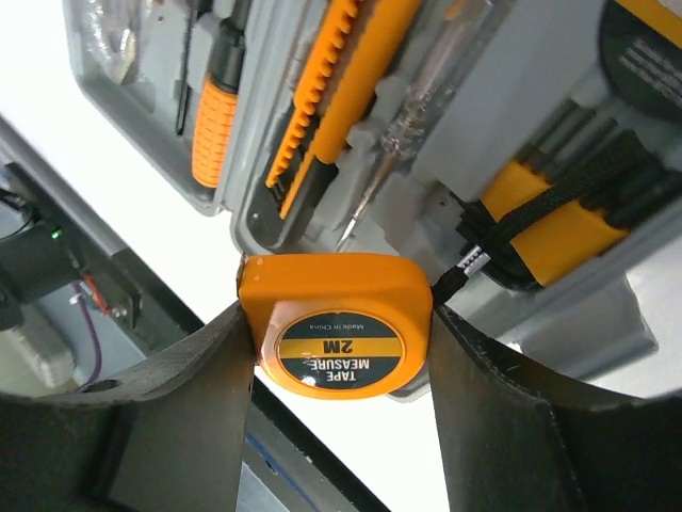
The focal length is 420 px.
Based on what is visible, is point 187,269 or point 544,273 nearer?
point 544,273

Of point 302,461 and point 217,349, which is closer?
point 217,349

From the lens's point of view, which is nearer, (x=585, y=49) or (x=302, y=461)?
(x=585, y=49)

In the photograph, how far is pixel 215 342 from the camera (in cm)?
9.8

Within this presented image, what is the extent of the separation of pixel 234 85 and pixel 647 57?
0.14 meters

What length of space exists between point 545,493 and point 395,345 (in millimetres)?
70

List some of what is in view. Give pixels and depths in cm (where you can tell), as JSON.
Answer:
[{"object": "orange tape measure", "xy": [339, 344], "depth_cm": 12.7}, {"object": "black-and-orange bit holder", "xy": [554, 219], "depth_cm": 12.7}, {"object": "clear tester screwdriver", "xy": [413, 101]}, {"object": "orange knife", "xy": [368, 81], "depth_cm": 14.1}, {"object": "cable", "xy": [87, 318]}]

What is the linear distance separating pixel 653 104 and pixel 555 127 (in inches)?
0.85

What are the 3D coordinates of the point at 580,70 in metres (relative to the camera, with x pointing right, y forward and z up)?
(0.057, 0.105, 0.044)

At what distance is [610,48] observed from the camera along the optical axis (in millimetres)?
100

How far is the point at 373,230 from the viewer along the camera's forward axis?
175mm

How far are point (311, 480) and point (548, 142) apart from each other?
36.4cm

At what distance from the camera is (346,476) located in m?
0.35

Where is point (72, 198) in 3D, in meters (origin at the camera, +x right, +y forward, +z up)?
(-0.262, 0.381, 0.046)

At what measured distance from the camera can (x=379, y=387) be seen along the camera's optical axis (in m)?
0.14

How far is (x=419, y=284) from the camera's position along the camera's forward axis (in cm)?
12.3

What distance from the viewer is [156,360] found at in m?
0.09

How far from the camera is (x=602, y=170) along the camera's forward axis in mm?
111
